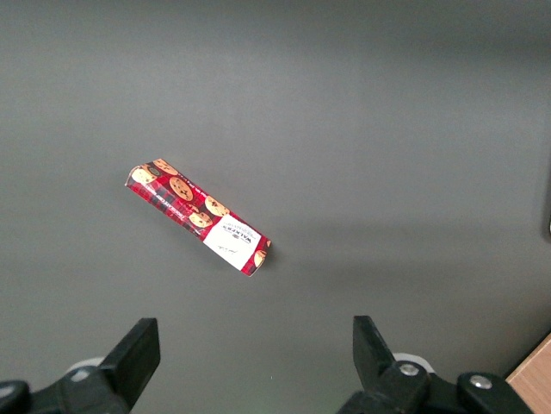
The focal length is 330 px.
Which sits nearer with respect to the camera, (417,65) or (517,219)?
(417,65)

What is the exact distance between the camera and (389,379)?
0.092 metres

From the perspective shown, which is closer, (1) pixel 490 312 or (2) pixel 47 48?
(2) pixel 47 48

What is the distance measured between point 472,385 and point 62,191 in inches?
24.53

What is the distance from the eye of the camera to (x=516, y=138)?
54.5 cm

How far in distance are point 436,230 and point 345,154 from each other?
208 millimetres

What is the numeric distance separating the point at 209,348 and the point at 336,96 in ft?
1.633

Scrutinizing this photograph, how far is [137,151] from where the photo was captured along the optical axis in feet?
1.775

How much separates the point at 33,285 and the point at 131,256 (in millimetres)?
187

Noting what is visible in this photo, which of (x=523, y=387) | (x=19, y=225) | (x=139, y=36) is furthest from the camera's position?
(x=523, y=387)

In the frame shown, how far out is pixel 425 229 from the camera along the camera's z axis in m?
0.576

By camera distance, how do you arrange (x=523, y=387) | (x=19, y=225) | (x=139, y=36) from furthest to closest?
(x=523, y=387) → (x=19, y=225) → (x=139, y=36)

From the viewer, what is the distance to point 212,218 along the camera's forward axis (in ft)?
1.680

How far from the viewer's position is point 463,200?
0.564 metres

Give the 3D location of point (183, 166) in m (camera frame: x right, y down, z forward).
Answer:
(-0.154, -0.073, 0.546)

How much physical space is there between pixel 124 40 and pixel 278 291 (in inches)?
18.67

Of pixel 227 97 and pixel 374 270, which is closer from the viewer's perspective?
pixel 227 97

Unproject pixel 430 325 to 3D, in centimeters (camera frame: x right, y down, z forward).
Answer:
(28.3, 21.2, 61.8)

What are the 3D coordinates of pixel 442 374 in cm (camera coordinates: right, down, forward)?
(34.2, 33.7, 68.7)

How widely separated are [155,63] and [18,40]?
0.673 feet

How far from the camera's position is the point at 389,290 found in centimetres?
60.1

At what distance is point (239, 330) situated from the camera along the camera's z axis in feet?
2.016

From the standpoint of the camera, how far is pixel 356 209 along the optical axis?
0.566 meters
